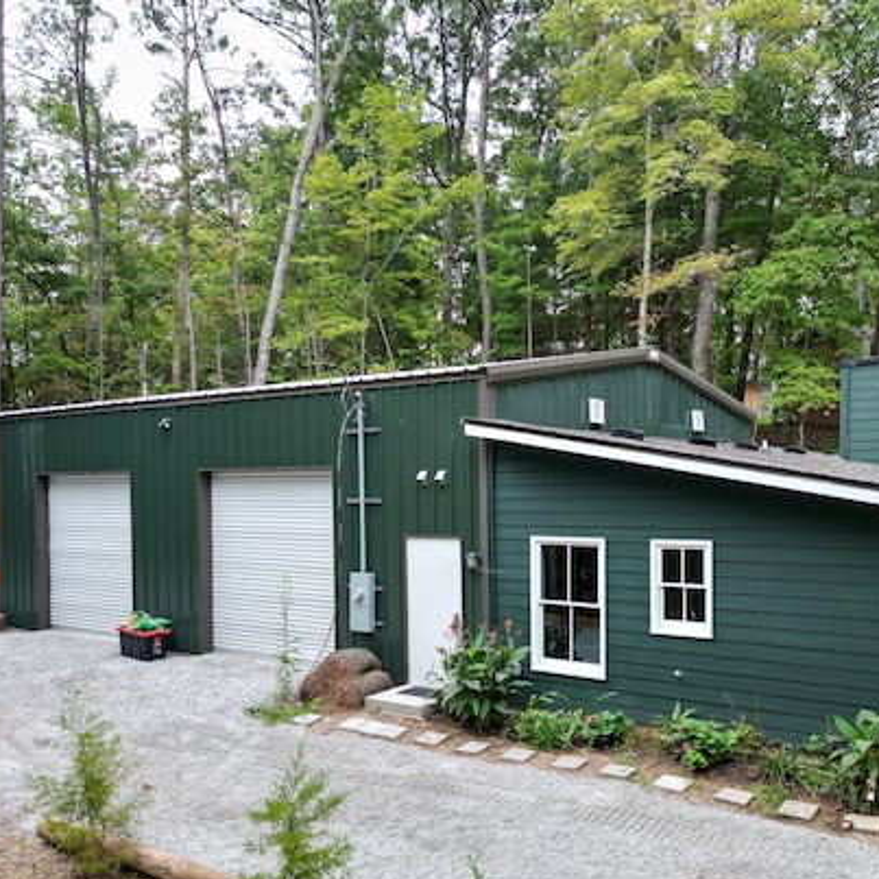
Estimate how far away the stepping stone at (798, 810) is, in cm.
546.1
